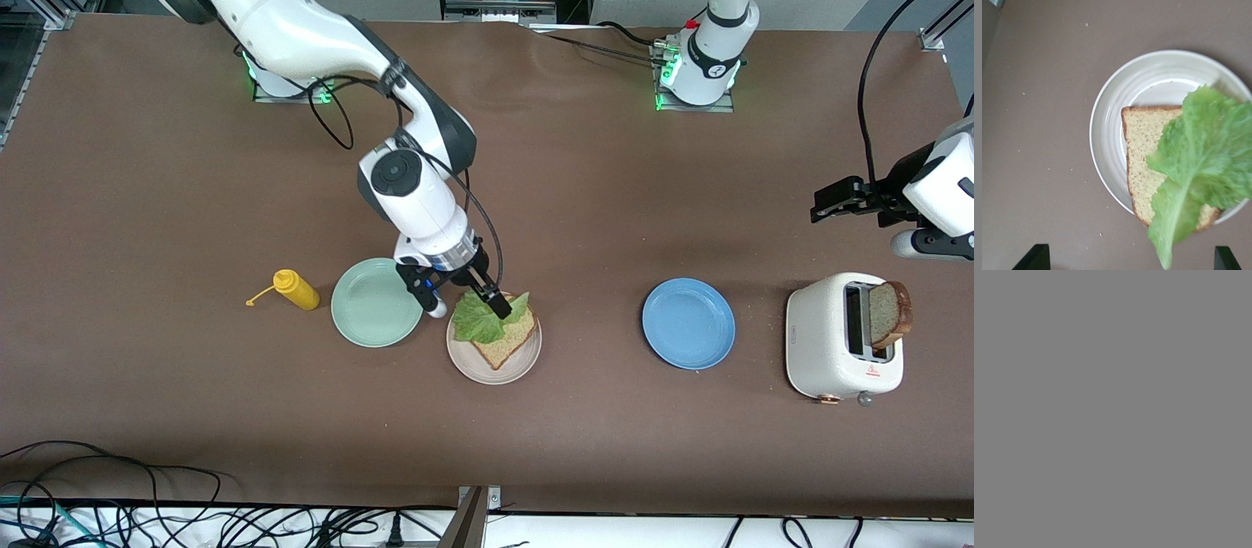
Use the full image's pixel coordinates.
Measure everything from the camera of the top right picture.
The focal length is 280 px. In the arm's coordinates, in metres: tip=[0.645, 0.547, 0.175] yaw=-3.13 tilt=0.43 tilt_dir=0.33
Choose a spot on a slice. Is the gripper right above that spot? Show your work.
Slice: at (1141, 163)
Going straight down, the gripper lands at: (1190, 183)
Offset right in the picture ≈ -0.065 m
Offset up in the picture ≈ 0.005 m
Picture right, in the arm's axes = (cos(yaw), sin(yaw)) = (cos(-3.13), sin(-3.13)) = (-1.000, -0.012)
Picture up, in the arm's axes = (-sin(yaw), cos(yaw)) = (0.012, -1.000)
Move = offset right × picture right + offset up × picture up = -0.065 × (-1.000, -0.012) + 0.005 × (0.012, -1.000) = (0.065, -0.004) m
Target = tip + move = (0.645, 0.547) + (0.065, -0.004) = (0.710, 0.543) m
Distance to move = √(0.065² + (-0.004)²) = 0.065 m
Lined up (within 0.02 m)? 0.065 ≥ 0.02, so no
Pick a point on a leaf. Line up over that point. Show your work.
Leaf: at (1216, 157)
Going straight down, the gripper lands at: (1190, 183)
Offset right in the picture ≈ 0.022 m
Offset up in the picture ≈ 0.026 m
Picture right, in the arm's axes = (cos(yaw), sin(yaw)) = (cos(-3.13), sin(-3.13)) = (-1.000, -0.012)
Picture up, in the arm's axes = (-sin(yaw), cos(yaw)) = (0.012, -1.000)
Move = offset right × picture right + offset up × picture up = 0.022 × (-1.000, -0.012) + 0.026 × (0.012, -1.000) = (-0.022, -0.026) m
Target = tip + move = (0.645, 0.547) + (-0.022, -0.026) = (0.623, 0.521) m
Distance to move = √((-0.022)² + (-0.026)²) = 0.034 m
Lined up before the move (within 0.02 m)? 0.034 ≥ 0.02, so no
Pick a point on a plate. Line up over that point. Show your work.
Plate: at (1113, 105)
Going straight down, the gripper lands at: (1190, 183)
Offset right in the picture ≈ -0.107 m
Offset up in the picture ≈ 0.068 m
Picture right, in the arm's axes = (cos(yaw), sin(yaw)) = (cos(-3.13), sin(-3.13)) = (-1.000, -0.012)
Picture up, in the arm's axes = (-sin(yaw), cos(yaw)) = (0.012, -1.000)
Move = offset right × picture right + offset up × picture up = -0.107 × (-1.000, -0.012) + 0.068 × (0.012, -1.000) = (0.108, -0.067) m
Target = tip + move = (0.645, 0.547) + (0.108, -0.067) = (0.753, 0.480) m
Distance to move = √(0.108² + (-0.067)²) = 0.127 m
Lined up before the move (within 0.02 m)? 0.127 ≥ 0.02, so no
